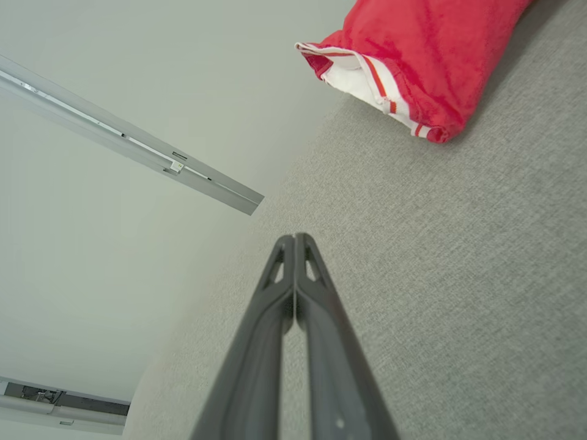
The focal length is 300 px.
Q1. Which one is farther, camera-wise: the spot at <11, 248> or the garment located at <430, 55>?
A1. The spot at <11, 248>.

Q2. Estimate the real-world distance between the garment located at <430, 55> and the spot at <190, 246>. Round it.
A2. 80 cm.

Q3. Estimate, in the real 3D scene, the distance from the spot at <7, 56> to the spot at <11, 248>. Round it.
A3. 49 cm.

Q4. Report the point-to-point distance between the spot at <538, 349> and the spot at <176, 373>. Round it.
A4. 50 cm.

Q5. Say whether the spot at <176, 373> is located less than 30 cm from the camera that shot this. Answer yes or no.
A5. No.

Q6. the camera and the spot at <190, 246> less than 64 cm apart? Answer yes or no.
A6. No.

